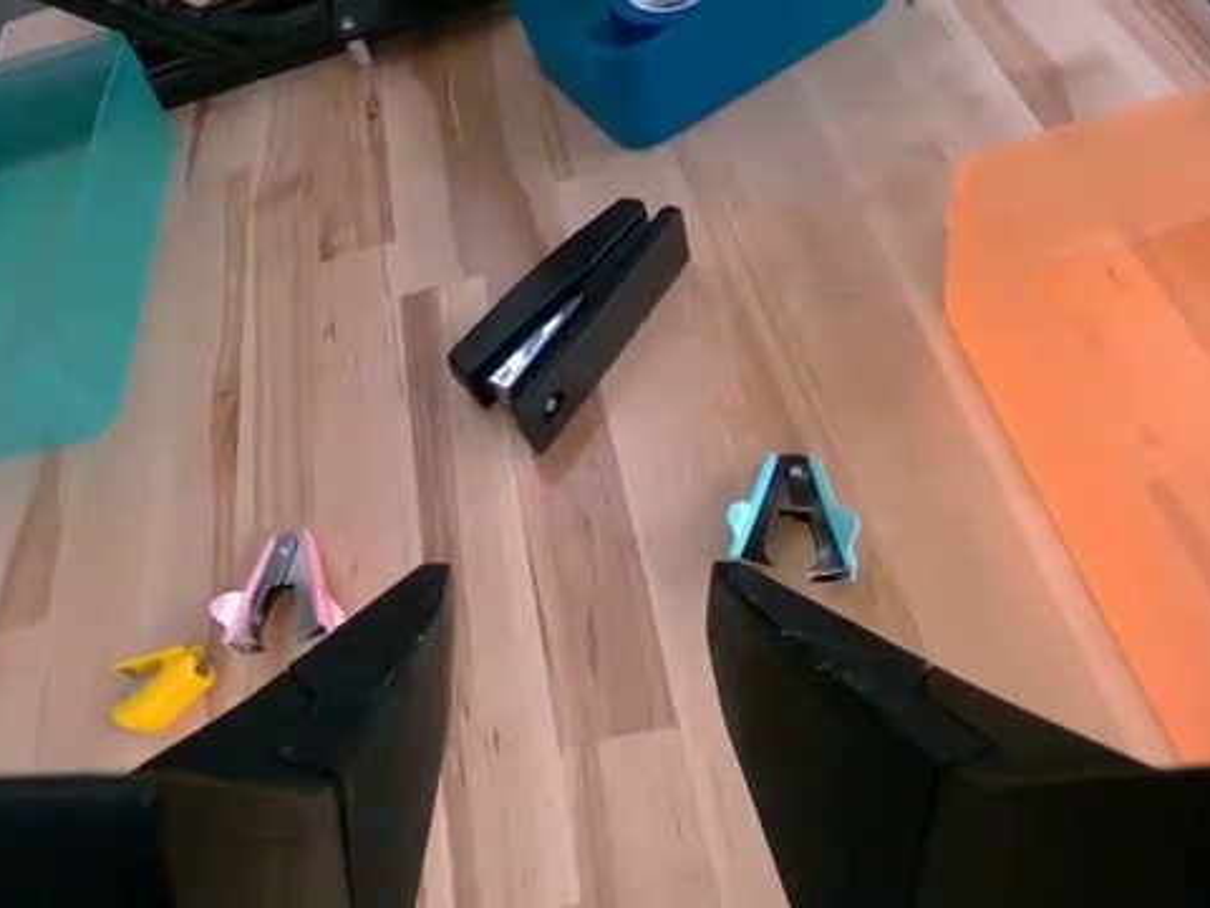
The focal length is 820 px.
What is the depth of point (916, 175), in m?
0.38
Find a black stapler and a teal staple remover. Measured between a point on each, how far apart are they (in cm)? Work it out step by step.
Black stapler: pixel (570, 319), depth ~ 35.3 cm
Teal staple remover: pixel (797, 513), depth ~ 30.1 cm
Difference in the image plane ~ 11.3 cm
Depth difference = 35.3 - 30.1 = 5.2 cm
Straight-line distance = sqrt(difference in the image plane**2 + depth difference**2) = sqrt(11.3**2 + 5.2**2) = 12.4 cm
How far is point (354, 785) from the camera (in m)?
0.06
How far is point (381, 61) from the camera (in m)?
0.52
